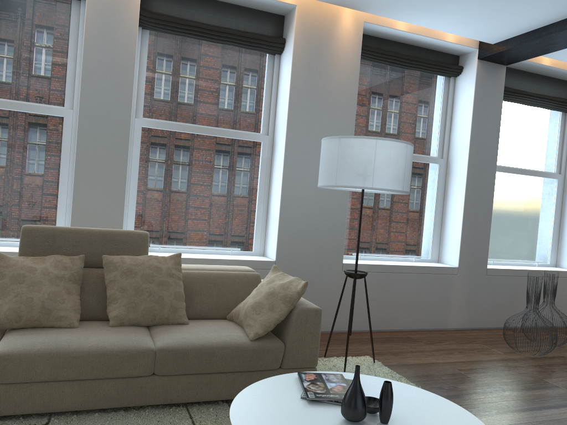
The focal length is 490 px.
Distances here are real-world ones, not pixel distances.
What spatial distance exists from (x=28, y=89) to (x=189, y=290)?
223 centimetres

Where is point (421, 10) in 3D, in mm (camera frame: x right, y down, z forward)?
(1207, -1775, 4307)

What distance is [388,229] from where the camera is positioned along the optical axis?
17.4 ft

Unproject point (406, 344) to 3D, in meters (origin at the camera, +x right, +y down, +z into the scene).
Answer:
(1.14, 1.22, 4.54)

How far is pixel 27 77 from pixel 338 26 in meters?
2.75

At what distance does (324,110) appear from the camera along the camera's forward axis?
459 cm

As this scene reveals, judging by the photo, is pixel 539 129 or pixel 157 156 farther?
pixel 539 129

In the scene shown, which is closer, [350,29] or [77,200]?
[77,200]

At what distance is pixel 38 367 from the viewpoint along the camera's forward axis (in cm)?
248

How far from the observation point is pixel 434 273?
5.14 meters

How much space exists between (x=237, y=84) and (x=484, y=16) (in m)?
2.29

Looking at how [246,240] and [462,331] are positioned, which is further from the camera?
[462,331]

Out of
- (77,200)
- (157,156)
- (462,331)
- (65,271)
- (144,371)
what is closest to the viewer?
(144,371)

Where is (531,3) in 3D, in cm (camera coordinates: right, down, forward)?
(202, -170, 399)

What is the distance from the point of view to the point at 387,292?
4951mm

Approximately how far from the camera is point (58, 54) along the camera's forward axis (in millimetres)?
4098

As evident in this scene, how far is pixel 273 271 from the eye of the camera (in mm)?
3429

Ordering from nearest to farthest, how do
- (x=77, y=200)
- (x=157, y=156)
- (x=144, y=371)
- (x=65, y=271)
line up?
(x=144, y=371) < (x=65, y=271) < (x=77, y=200) < (x=157, y=156)

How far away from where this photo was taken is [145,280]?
121 inches

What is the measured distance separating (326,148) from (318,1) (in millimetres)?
1709

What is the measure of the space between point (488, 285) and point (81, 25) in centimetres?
479

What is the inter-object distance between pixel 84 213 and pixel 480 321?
421 cm

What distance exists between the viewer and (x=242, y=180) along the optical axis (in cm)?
469
